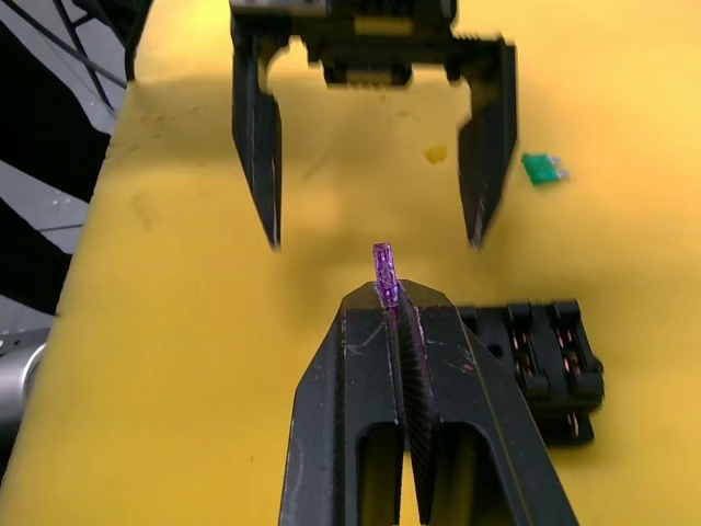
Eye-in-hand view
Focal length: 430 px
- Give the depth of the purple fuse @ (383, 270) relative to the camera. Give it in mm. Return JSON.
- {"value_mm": 105}
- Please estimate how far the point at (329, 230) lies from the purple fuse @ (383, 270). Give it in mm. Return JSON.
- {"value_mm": 100}
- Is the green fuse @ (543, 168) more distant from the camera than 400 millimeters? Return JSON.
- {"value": false}
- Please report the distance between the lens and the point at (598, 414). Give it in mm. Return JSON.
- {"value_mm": 148}
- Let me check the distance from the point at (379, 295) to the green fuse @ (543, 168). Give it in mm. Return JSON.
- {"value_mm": 150}
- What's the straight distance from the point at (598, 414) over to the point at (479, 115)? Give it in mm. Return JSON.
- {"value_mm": 117}
